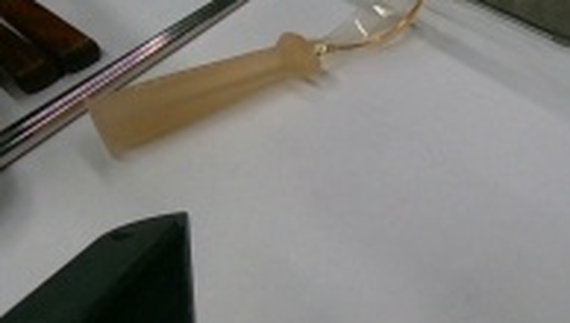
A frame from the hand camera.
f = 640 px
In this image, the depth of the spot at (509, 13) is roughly 24 cm.
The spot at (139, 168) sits 22 cm from the camera.
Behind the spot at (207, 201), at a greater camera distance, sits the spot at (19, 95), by 6 cm.
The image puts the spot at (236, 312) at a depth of 17 cm.
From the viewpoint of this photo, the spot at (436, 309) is 16 cm away.
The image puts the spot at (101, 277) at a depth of 8 cm.
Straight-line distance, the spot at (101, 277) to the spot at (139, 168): 15 cm.
